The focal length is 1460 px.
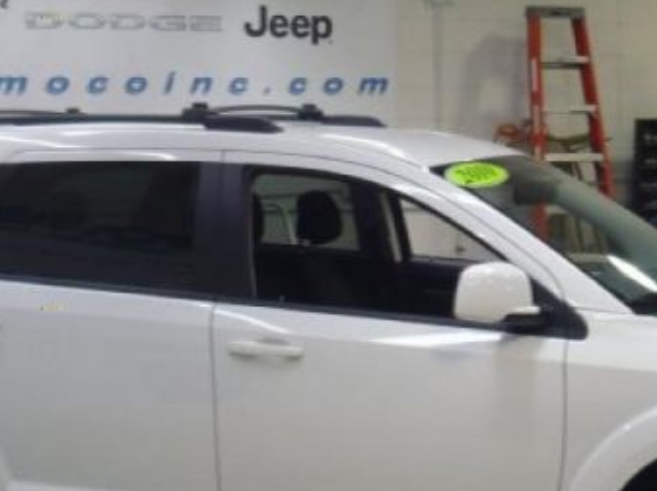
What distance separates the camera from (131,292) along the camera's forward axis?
480 centimetres

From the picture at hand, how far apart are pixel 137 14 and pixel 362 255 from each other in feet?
14.0

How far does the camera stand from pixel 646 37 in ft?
34.0

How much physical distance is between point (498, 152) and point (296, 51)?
4.31m

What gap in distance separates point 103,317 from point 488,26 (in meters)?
5.63

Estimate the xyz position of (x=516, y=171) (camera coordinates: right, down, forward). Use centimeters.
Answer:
(65, -26, 504)

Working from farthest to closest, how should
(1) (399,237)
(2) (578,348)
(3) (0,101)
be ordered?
(3) (0,101)
(1) (399,237)
(2) (578,348)

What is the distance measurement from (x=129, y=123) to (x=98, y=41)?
368 cm

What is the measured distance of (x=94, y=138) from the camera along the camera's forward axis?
5088 mm

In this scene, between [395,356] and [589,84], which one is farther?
[589,84]

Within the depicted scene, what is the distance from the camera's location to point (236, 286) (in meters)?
4.70

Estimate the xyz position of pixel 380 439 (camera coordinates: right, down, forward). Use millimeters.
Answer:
(157, 587, 4430)

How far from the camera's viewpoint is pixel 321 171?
4770 mm

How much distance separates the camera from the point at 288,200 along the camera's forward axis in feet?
16.4

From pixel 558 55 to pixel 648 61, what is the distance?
0.82 meters

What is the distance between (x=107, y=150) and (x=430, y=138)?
1.12 meters

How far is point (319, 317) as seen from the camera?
180 inches

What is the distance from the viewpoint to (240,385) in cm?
460

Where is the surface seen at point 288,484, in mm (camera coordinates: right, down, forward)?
(-121, 739, 4559)

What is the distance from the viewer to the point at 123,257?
488cm

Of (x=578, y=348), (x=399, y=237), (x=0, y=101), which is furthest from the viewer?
(x=0, y=101)
